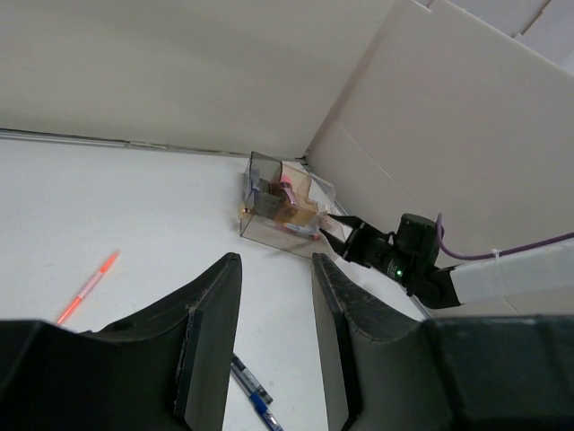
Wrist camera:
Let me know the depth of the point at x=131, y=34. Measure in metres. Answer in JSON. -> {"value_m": 0.608}
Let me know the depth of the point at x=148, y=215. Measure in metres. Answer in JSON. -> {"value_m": 0.621}
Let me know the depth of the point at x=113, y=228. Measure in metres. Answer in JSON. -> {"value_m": 0.564}
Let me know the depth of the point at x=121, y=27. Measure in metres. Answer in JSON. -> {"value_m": 0.592}
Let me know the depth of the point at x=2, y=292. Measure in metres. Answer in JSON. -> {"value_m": 0.416}
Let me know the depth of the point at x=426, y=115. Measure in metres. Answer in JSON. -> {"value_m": 0.857}
